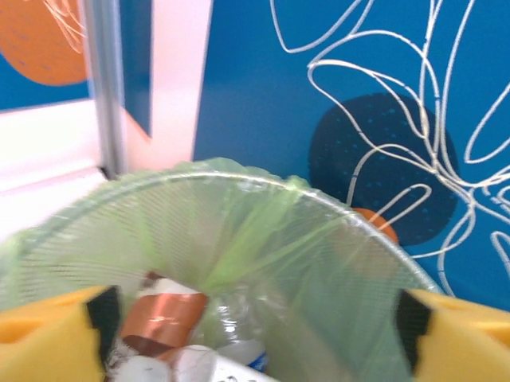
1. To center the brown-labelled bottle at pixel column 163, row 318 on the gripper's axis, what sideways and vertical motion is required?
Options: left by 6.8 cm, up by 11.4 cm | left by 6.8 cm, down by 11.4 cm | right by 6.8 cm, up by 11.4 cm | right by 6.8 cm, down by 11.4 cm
left by 6.8 cm, down by 11.4 cm
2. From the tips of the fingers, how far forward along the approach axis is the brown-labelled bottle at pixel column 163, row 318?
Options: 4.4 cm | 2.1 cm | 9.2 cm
9.2 cm
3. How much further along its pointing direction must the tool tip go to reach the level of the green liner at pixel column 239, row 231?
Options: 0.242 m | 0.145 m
0.145 m
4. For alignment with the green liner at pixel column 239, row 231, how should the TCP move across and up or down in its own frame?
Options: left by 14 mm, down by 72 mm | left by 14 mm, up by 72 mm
left by 14 mm, down by 72 mm
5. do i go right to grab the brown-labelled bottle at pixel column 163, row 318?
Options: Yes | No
No
